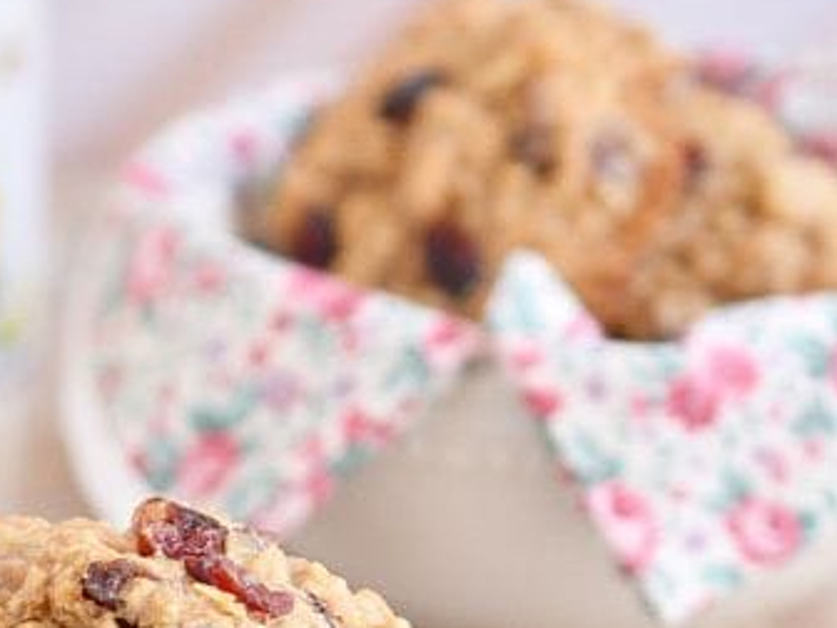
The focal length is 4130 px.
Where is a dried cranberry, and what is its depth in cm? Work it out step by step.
Pixel: (203, 554)
Edge pixels: (140, 507), (290, 611)
Apparent size = √((290 − 140)² + (611 − 507)²) = 183 px
Physical size ≈ 2.2 cm
Distance from the camera = focal length × physical size ÷ apparent size = 4130 × 2.2 ÷ 183 = 49.7 cm
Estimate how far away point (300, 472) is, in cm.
66.2
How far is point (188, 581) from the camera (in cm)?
48.4
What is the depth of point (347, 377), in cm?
65.5
